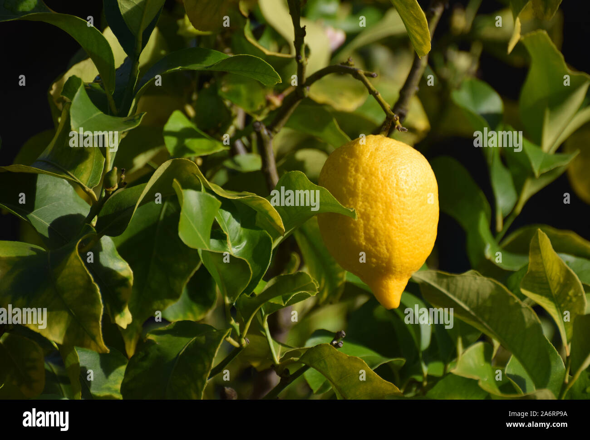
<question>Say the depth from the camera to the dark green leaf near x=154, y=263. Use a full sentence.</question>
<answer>The dark green leaf near x=154, y=263 sits 48.1 centimeters from the camera.</answer>
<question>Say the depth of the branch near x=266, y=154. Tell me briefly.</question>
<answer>The branch near x=266, y=154 sits 50.1 centimeters from the camera.</answer>
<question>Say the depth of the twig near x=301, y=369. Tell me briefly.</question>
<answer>The twig near x=301, y=369 sits 46.8 centimeters from the camera.</answer>
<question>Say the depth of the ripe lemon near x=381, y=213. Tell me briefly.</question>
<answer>The ripe lemon near x=381, y=213 sits 44.4 centimeters from the camera.</answer>
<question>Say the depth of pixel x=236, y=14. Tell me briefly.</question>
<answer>Pixel x=236, y=14 sits 55.1 centimeters from the camera.</answer>
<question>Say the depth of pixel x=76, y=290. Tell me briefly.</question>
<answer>Pixel x=76, y=290 sits 40.1 centimeters from the camera.</answer>
